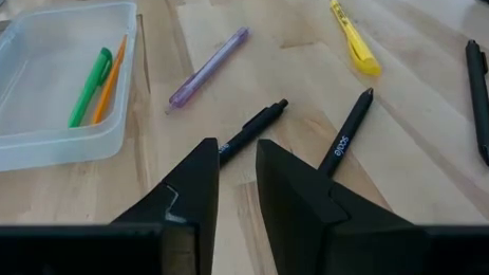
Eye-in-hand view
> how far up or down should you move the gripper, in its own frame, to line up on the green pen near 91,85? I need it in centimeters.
4.8cm down.
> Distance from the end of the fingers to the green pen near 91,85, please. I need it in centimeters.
Approximately 24.5cm.
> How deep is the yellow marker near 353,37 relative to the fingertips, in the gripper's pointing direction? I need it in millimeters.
Approximately 240mm.
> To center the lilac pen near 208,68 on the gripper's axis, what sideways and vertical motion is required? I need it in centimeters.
0.8cm to the left; 3.5cm down.
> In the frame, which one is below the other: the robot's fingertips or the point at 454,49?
The robot's fingertips.
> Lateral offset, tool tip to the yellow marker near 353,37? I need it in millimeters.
135mm to the right.
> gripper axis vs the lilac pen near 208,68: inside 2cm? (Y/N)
N.
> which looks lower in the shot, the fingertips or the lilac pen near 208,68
The fingertips.
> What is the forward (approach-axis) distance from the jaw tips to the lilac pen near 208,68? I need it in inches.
Approximately 8.7in.
